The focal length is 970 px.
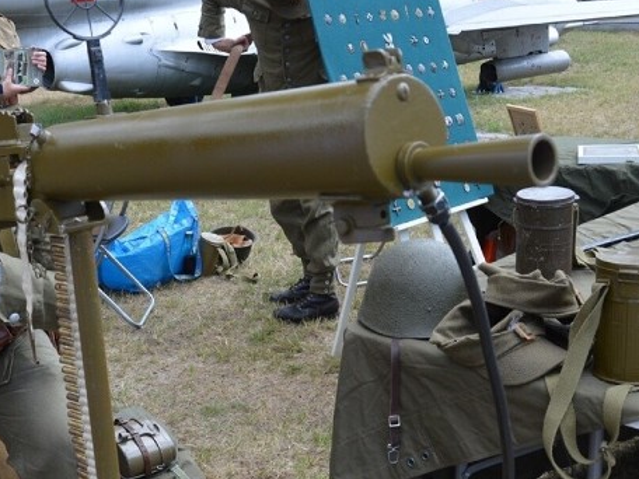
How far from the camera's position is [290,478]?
3.61 meters

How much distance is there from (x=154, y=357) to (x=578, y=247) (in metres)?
2.49

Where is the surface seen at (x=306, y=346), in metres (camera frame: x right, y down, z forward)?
(-0.07, 0.54, 4.91)

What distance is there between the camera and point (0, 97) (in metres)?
3.15

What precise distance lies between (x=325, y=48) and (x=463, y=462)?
6.66 ft

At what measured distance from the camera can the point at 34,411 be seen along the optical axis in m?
2.80

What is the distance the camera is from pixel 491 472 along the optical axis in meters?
2.96

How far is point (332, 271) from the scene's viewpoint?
524 cm

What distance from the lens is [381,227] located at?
1311 mm

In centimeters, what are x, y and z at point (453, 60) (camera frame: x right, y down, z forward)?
(58, -79, 434)

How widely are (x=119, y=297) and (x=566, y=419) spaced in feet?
13.2

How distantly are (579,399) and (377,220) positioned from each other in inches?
41.3

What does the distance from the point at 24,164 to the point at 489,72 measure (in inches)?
557

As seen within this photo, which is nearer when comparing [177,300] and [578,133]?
[177,300]

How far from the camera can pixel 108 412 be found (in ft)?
5.77

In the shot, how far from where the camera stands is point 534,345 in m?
2.26

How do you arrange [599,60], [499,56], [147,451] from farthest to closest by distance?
1. [599,60]
2. [499,56]
3. [147,451]

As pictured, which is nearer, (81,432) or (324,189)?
(324,189)

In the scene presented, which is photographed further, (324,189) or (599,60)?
(599,60)

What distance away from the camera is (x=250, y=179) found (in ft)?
4.21

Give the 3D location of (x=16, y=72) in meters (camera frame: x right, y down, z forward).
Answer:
(-1.51, -0.84, 4.71)

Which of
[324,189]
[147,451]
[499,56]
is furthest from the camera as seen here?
[499,56]

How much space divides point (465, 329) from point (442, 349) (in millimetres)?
82
